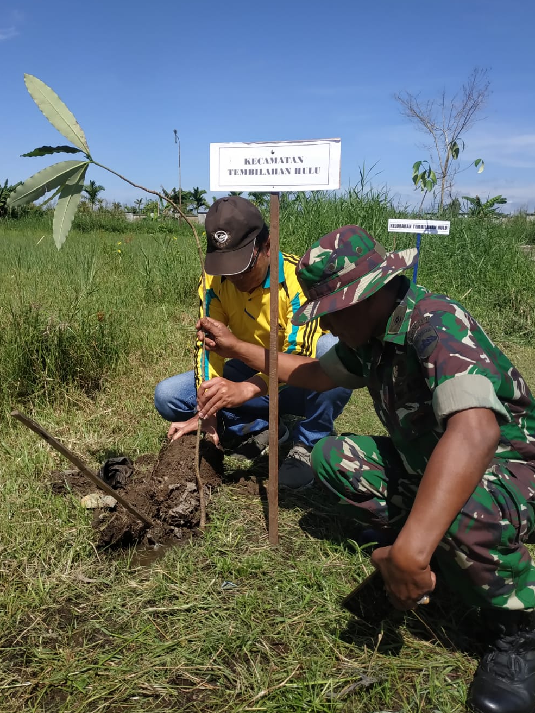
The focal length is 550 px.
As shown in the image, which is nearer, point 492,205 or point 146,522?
point 146,522

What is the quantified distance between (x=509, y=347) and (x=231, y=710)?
5202mm

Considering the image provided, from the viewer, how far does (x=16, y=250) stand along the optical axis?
7120mm

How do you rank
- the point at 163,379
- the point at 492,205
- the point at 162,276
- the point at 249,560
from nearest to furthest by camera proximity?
the point at 249,560 < the point at 163,379 < the point at 162,276 < the point at 492,205

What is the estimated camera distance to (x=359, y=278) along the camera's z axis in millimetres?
1591

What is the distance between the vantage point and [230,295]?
107 inches

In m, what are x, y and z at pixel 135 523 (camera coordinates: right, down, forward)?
(-0.53, 0.67, 2.24)

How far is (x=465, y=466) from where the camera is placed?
1.32 metres

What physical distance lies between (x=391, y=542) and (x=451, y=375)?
1018 mm

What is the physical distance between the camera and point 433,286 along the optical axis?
758 centimetres

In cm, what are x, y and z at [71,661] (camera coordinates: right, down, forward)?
(-59, 92, 169)

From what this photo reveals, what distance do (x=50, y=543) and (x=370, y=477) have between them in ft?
4.18

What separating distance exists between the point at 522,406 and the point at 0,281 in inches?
151

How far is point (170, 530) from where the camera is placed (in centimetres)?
231

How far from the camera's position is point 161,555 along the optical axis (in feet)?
7.28

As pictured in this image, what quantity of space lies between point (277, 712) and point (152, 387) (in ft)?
8.33

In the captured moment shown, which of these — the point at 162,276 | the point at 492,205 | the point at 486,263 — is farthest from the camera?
the point at 492,205

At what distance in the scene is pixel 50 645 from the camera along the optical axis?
69.2 inches

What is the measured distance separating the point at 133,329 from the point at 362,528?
274 centimetres

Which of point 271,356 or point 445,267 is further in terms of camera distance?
point 445,267

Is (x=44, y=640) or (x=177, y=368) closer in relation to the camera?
(x=44, y=640)

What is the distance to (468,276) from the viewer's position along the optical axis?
776cm

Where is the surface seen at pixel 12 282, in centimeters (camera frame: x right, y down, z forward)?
(-201, -58, 426)
